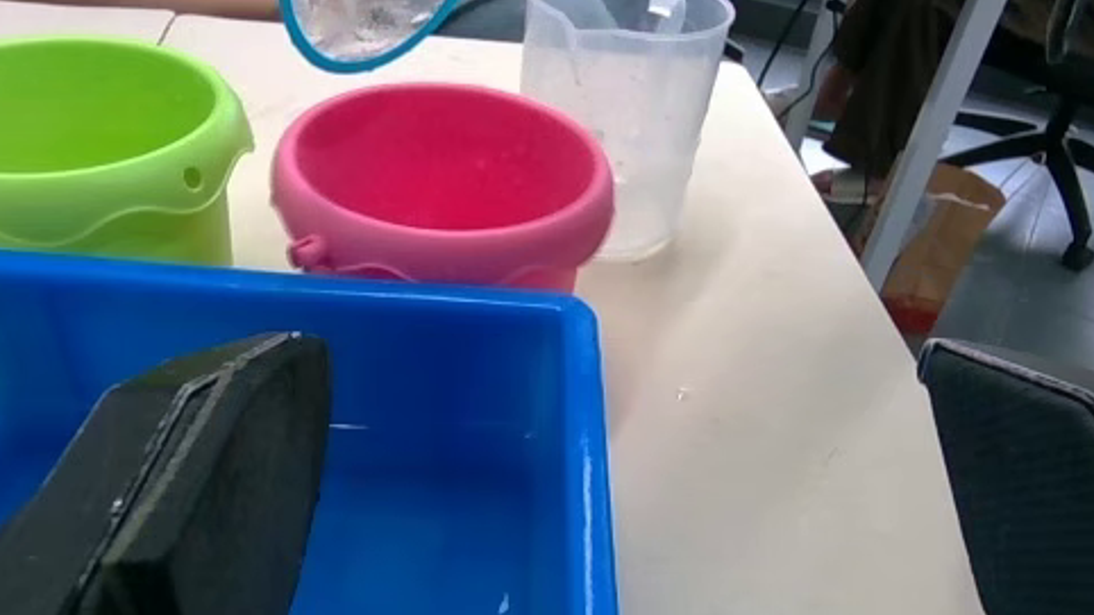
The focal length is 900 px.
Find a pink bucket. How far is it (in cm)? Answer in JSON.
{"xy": [470, 184], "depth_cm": 36.6}
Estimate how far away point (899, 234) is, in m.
1.327
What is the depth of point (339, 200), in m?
0.330
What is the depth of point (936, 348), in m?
0.095
